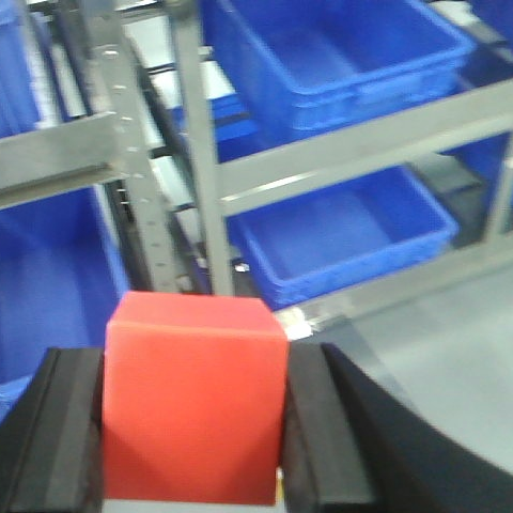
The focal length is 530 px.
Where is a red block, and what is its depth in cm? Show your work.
Pixel: (195, 363)
Opposite edges: (104, 394), (282, 404)
Apparent span = √((282 - 104)² + (404 - 394)²) = 178 px
Real span ≈ 3.2 cm
Depth = focal length · real span / apparent span = 530 · 3.2 / 178 = 9.5 cm
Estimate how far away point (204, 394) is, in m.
0.094
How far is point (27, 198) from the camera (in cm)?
64.1
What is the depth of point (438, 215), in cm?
107.0
